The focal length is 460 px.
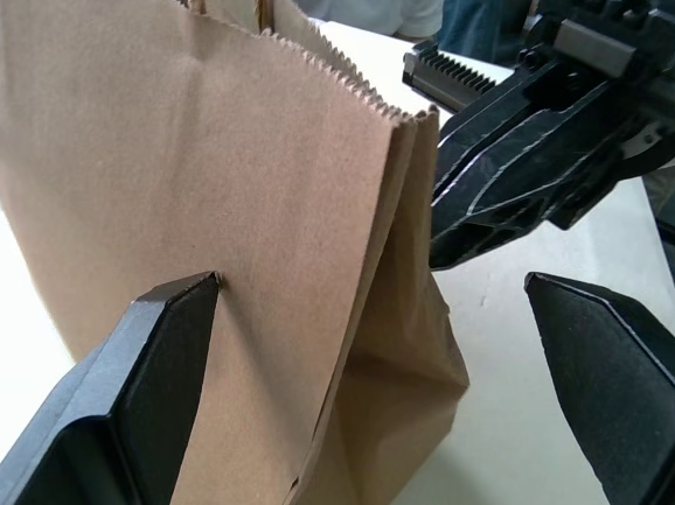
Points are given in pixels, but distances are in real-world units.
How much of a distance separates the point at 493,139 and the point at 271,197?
0.180 feet

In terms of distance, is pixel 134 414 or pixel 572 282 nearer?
pixel 134 414

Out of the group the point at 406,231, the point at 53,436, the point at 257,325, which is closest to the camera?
the point at 53,436

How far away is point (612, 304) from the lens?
0.254 ft

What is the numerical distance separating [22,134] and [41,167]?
0.043 feet

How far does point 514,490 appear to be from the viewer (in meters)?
0.17

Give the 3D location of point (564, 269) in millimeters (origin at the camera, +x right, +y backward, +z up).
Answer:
(143, -287, -11)

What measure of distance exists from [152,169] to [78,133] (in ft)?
0.10

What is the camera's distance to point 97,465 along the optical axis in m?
0.06

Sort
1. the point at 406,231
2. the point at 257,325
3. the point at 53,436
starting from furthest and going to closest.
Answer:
the point at 257,325 > the point at 406,231 > the point at 53,436

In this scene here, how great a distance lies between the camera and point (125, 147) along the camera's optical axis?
10.8 cm

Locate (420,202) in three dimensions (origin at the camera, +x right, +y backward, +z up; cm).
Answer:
(1.3, -7.3, 0.8)

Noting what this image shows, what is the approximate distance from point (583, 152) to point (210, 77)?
0.269 ft

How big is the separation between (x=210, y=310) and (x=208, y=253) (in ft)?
0.04

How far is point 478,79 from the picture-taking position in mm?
147

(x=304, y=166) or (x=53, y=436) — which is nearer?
(x=53, y=436)

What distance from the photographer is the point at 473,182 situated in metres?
0.10

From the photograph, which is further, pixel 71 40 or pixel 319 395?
pixel 71 40

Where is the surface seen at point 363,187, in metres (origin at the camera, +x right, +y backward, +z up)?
(0.004, -0.069, 0.010)

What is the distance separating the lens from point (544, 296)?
0.313 ft

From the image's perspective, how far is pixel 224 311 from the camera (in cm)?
10.5

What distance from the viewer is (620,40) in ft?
0.33
